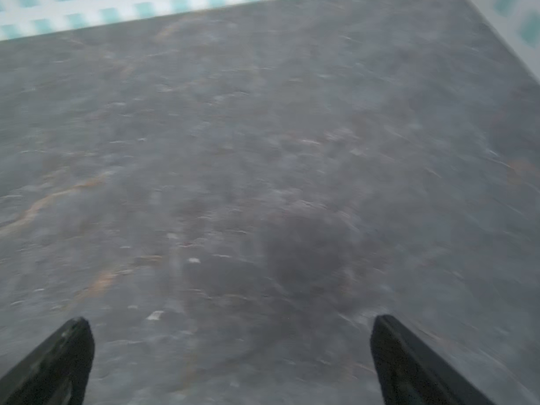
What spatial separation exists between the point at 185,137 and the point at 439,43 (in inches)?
12.18

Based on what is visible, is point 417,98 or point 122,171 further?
point 417,98

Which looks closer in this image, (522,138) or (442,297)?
(442,297)

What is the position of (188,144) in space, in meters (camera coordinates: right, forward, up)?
(-0.086, 0.296, 0.057)

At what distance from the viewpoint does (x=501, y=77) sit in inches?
12.87

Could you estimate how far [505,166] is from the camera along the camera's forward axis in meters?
0.279

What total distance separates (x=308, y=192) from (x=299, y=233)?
0.124ft

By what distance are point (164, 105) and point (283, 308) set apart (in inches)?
9.50

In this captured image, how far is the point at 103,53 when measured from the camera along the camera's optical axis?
0.372 meters

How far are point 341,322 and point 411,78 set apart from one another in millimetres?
252

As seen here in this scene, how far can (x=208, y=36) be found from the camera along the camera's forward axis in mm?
379

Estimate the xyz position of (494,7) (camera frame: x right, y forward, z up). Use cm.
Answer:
(30.2, 41.9, 25.0)

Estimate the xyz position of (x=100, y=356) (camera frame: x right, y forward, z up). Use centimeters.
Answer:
(-12.4, 21.2, -10.4)

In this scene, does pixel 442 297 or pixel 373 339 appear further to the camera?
pixel 442 297

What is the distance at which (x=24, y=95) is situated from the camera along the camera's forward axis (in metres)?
0.339

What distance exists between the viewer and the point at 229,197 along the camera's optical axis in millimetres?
268

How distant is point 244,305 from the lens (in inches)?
8.98

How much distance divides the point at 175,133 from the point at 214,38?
6.25 inches

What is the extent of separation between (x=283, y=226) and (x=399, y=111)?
168 millimetres

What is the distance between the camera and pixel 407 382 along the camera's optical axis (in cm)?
8.3

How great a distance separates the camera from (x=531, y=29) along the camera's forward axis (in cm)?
37.8

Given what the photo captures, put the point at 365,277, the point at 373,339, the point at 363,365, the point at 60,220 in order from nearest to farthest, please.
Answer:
the point at 373,339 → the point at 363,365 → the point at 365,277 → the point at 60,220

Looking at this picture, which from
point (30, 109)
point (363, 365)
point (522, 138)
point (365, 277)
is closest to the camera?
point (363, 365)
